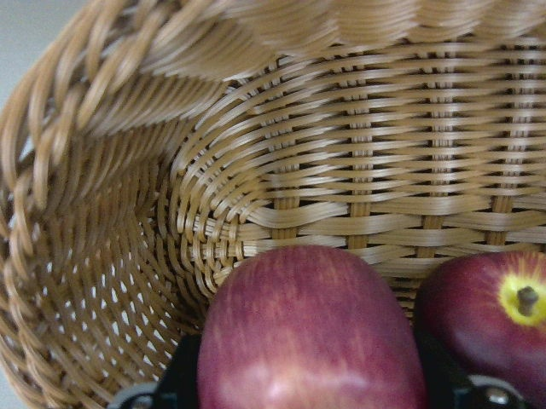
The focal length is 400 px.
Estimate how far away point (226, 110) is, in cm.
15.8
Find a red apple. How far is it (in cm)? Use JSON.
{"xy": [308, 330], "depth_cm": 11.8}
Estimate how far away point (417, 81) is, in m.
0.15
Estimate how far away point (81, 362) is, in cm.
14.4
